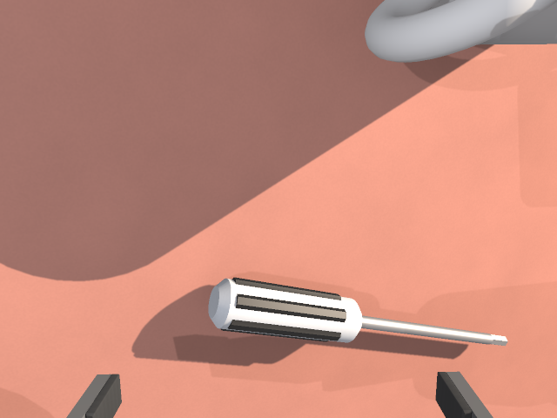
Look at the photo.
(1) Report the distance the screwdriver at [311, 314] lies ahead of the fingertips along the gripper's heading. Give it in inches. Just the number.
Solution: 1.1
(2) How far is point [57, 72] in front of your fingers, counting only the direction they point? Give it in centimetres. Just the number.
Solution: 0.9
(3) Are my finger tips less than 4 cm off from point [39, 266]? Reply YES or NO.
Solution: NO
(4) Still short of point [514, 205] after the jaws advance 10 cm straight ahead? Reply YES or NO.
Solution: NO
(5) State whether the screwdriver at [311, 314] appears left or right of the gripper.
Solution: right
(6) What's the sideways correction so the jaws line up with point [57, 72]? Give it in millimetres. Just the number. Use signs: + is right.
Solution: -60
